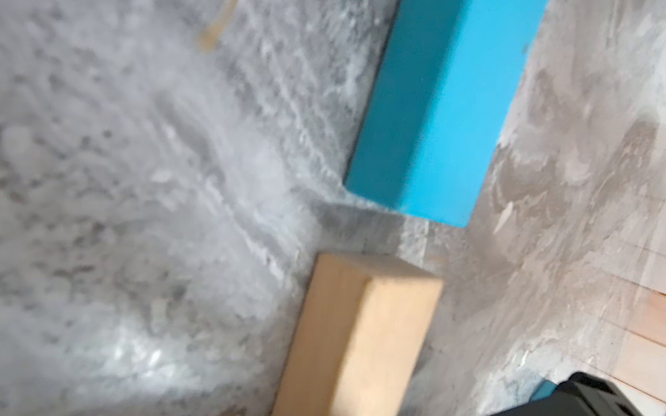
Say whether the tan block near [357, 349] sits closer to the lens than point [564, 219] does.
a. No
b. Yes
b.
Say whether point [371, 43] sits closer to the lens than point [632, 242] does.
a. Yes
b. No
a.
need distance the teal block near [462, 33] to point [483, 79]
Measure in millimeters. No need to be exact.
12 millimetres
Checking: how far is the tan block near [357, 349] from point [378, 46]?
a. 54 millimetres
b. 13 millimetres
c. 21 millimetres
d. 34 millimetres
a.
How far is point [632, 242] away from point [371, 43]?
a. 862 millimetres
b. 563 millimetres
c. 1320 millimetres
d. 368 millimetres
d.
What is the distance between point [205, 217] and point [150, 372], measured point to point (millimeters)? No need to be exact.
25 millimetres
Is the teal block near [462, 33] in excess of 100 millimetres from the lens?
a. Yes
b. No
b.
Give me the range from the camera to point [205, 217].
a. 65 millimetres
b. 45 millimetres
a.
